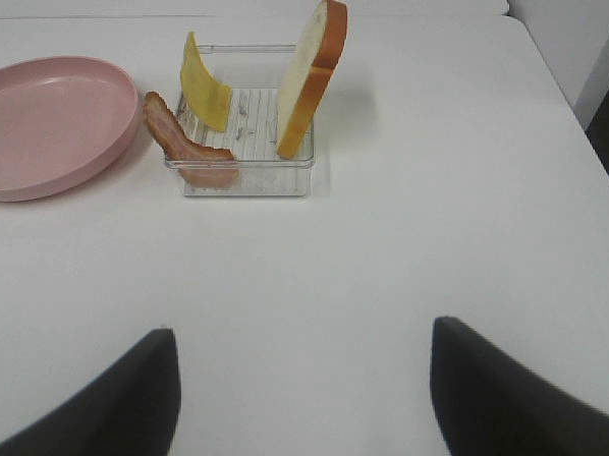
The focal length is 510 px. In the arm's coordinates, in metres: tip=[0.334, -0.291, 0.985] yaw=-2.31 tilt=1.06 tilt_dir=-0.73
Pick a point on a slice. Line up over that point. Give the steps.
Slice: at (321, 43)
Where the gripper would land: below the picture
Gap right in the picture ≈ 0.022 m
Gap up in the picture ≈ 0.314 m
Picture right, in the arm's axes = (cos(yaw), sin(yaw)) = (cos(-2.31), sin(-2.31)) = (-0.674, -0.739)
Picture up, in the arm's axes = (-sin(yaw), cos(yaw)) = (0.739, -0.674)
Move = gap right × picture right + gap up × picture up = 0.022 × (-0.674, -0.739) + 0.314 × (0.739, -0.674) = (0.217, -0.228) m
Target = tip + move = (0.334, -0.291) + (0.217, -0.228) = (0.551, -0.519) m
Length of the move = √(0.217² + (-0.228)²) = 0.315 m
Already lined up (within 0.02 m)? 0.315 ≥ 0.02, so no
